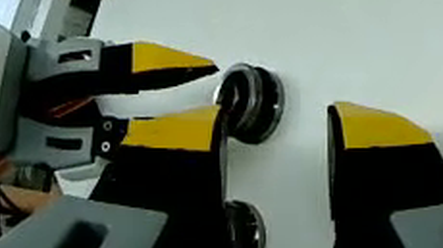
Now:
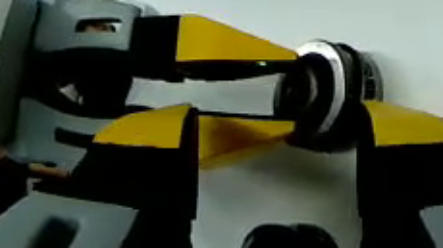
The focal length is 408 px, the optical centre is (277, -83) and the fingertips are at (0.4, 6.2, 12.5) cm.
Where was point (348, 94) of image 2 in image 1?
[258, 101]
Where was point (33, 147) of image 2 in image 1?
[29, 153]
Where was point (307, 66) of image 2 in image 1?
[232, 80]
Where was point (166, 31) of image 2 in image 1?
[124, 56]
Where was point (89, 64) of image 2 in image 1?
[70, 86]
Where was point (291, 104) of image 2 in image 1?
[222, 106]
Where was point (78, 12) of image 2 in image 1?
[58, 49]
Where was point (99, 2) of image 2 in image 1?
[73, 41]
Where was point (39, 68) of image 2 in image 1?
[30, 94]
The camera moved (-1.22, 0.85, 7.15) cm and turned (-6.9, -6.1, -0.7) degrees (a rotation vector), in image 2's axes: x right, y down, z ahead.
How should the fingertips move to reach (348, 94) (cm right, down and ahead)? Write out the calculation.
In image 1: (258, 101)
Lens distortion: too large to triangulate
Estimated depth ≈ 12.4 cm
Right of the camera ≈ 2.3 cm
Down from the camera ≈ 5.9 cm
From the fingertips = (right, down, depth) - fingertips = (2.3, 5.9, 12.4) - (0.4, 6.2, 12.5) = (1.9, -0.3, -0.1) cm
Between the fingers? yes
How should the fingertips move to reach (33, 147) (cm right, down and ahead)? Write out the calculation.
In image 1: (29, 153)
Lens distortion: too large to triangulate
Estimated depth ≈ 13.1 cm
Right of the camera ≈ -10.5 cm
Down from the camera ≈ 9.9 cm
From the fingertips = (right, down, depth) - fingertips = (-10.5, 9.9, 13.1) - (0.4, 6.2, 12.5) = (-10.9, 3.7, 0.6) cm
Between the fingers? no
